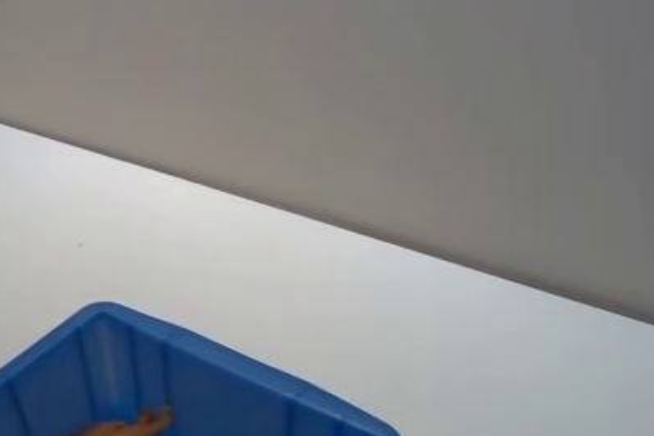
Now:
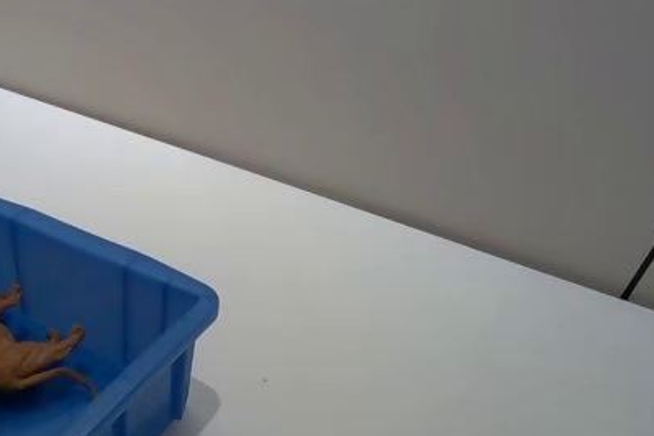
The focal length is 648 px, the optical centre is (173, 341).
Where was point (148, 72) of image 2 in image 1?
[280, 144]
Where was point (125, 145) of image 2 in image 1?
[257, 220]
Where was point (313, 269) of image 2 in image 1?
[482, 365]
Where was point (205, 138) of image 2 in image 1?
[343, 210]
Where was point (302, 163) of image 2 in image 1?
[455, 235]
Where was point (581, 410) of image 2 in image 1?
out of view
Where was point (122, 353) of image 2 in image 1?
out of view
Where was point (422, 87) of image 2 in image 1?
[606, 155]
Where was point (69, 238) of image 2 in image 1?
[226, 364]
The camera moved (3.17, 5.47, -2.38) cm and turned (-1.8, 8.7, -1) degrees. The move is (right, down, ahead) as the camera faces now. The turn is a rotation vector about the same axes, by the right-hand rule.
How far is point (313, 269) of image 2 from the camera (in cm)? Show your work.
In image 1: (482, 365)
Lens distortion: small
With the camera's turn undone = (482, 365) rotated by (1.8, -8.7, 1) degrees = (368, 348)
Disparity in y = 348 − 269 = 79 px
Pixels from centre = 348 − 341 = 7 px
Depth = (focal length × move down − pixels from centre × move ahead) / disparity = (648 × 5.47 − 7 × (-2.38)) / 79 = (3544.56 − (-16.66)) / 79 = 3561.22 / 79 = 45.1 cm
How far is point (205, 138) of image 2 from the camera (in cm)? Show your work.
In image 1: (343, 210)
Lens distortion: small
With the camera's turn undone = (343, 210) rotated by (1.8, -8.7, 1) degrees = (244, 195)
Disparity in y = 195 − 138 = 57 px
Pixels from centre = 195 − 341 = -146 px
Depth = (focal length × move down − pixels from centre × move ahead) / disparity = (648 × 5.47 − (-146) × (-2.38)) / 57 = (3544.56 − 347.48) / 57 = 3197.08 / 57 = 56.1 cm
